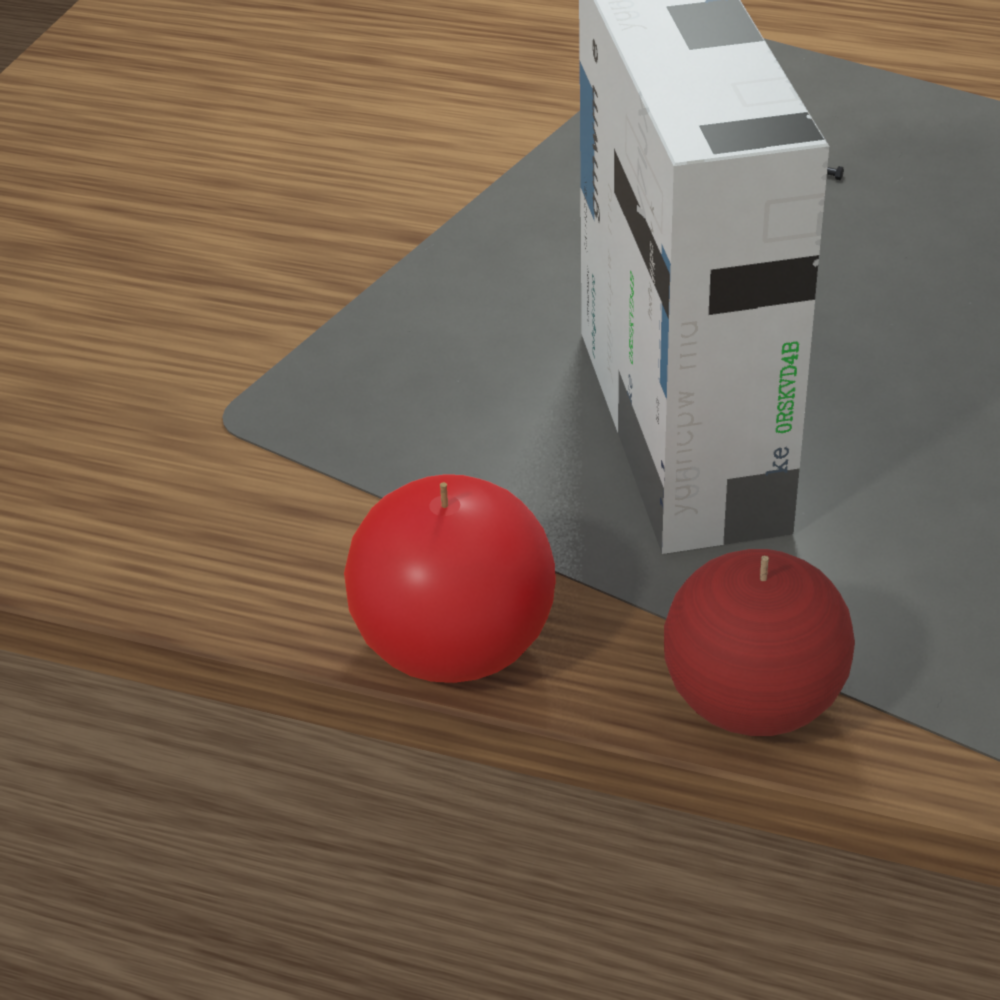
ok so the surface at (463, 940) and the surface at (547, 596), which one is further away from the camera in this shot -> The surface at (463, 940)
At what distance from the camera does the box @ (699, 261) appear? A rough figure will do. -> 69cm
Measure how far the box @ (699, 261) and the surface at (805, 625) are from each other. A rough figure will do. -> 14cm
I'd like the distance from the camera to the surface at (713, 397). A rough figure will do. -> 73cm
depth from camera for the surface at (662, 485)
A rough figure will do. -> 76cm
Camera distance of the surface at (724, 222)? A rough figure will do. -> 68cm
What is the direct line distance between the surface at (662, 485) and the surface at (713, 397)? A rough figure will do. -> 5cm
